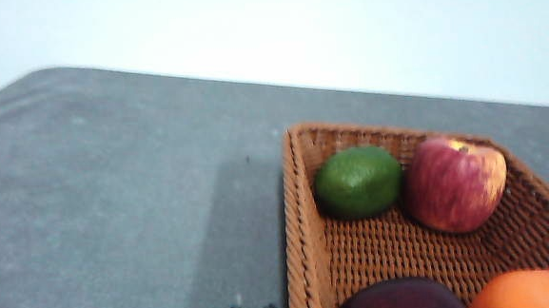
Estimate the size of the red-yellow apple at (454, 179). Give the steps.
True size ~ 7.0 cm
Opposite edges: (442, 230), (464, 142)
Size in pixels = sqrt((464 - 442)**2 + (230 - 142)**2) = 91 px
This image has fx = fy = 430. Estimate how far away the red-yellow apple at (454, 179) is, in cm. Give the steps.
Distance from the camera = focal length * true size / size in pixels = 430 * 7.0 / 91 = 33.1 cm
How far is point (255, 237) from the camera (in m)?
0.353
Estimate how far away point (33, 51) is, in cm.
70.7
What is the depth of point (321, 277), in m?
0.272
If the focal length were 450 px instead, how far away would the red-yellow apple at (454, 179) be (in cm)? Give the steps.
Distance from the camera = focal length * true size / size in pixels = 450 * 7.0 / 91 = 34.6 cm
